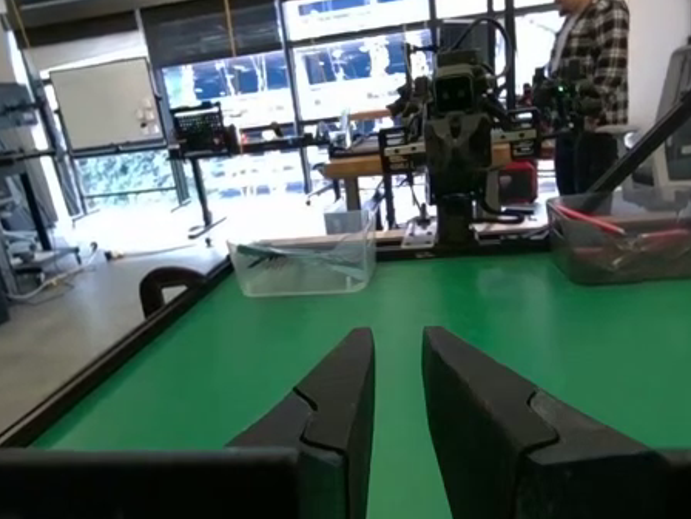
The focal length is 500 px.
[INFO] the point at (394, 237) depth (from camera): 85 centimeters.
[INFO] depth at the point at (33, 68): 461 centimeters.
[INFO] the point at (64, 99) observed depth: 451 centimeters.
